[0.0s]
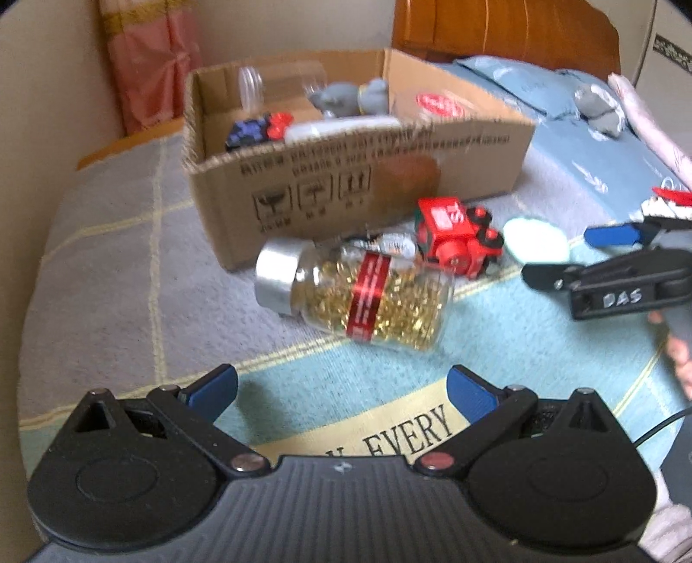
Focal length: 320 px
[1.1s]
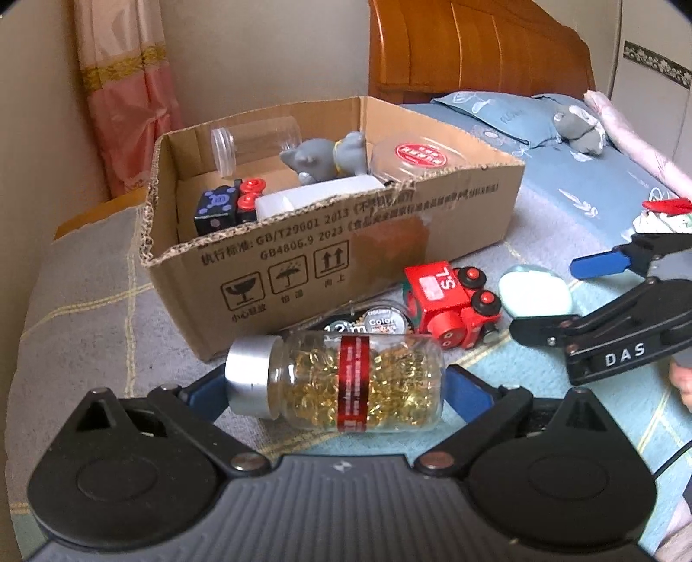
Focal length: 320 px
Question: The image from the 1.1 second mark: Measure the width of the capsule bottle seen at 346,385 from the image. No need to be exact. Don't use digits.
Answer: Forty-three millimetres.

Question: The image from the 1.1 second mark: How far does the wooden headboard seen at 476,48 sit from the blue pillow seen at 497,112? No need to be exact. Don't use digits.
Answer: Four hundred twenty-seven millimetres.

